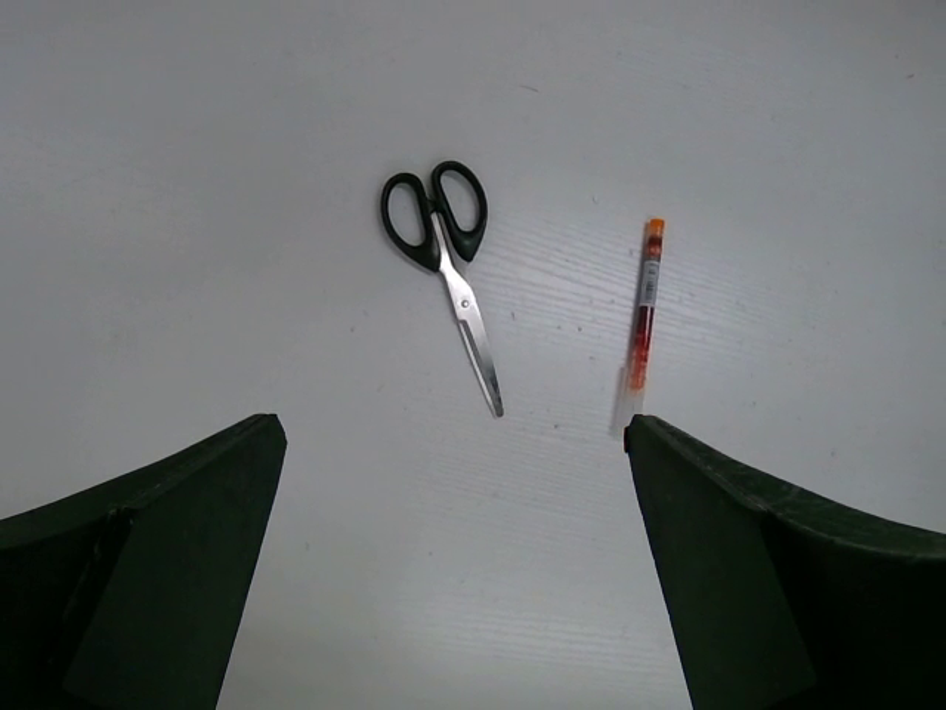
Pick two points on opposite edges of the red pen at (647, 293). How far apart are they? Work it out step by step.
Physical size ≈ 13.4 cm
Edges: (625, 424), (661, 219)
Size in pixels = √((661 − 625)² + (424 − 219)²) = 208 px
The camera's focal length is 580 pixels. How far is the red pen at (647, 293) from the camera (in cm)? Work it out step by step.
Distance = focal length × physical size ÷ size in pixels = 580 × 13.4 ÷ 208 = 37.4 cm
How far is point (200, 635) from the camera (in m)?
0.10
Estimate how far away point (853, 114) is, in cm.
40.4
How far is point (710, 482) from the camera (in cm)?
10.0
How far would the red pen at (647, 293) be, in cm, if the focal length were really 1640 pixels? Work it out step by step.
Distance = focal length × physical size ÷ size in pixels = 1640 × 13.4 ÷ 208 = 105.7 cm
